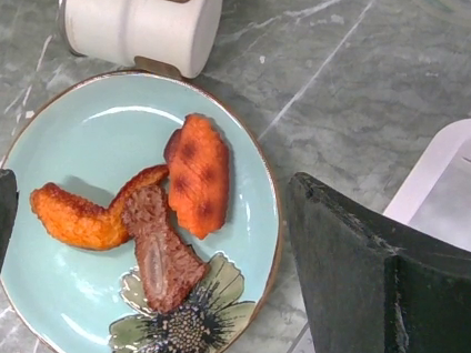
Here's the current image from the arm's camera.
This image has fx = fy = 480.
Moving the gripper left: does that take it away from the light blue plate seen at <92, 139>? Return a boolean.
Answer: false
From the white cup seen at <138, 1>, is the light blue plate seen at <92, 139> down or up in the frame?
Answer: down
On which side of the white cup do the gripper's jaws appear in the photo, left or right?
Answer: right
